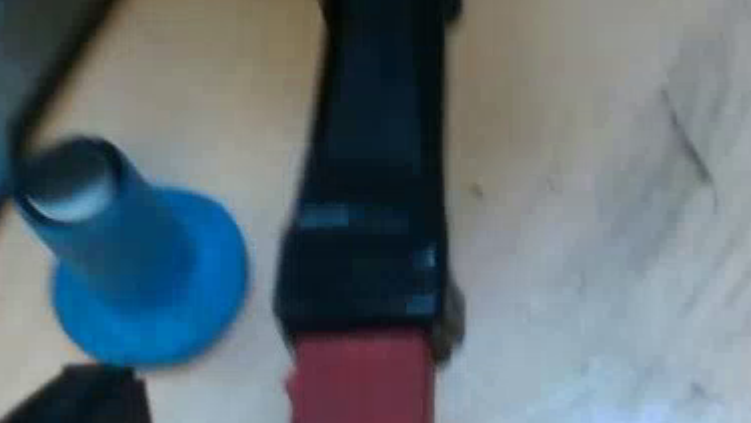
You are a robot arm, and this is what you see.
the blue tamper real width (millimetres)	46
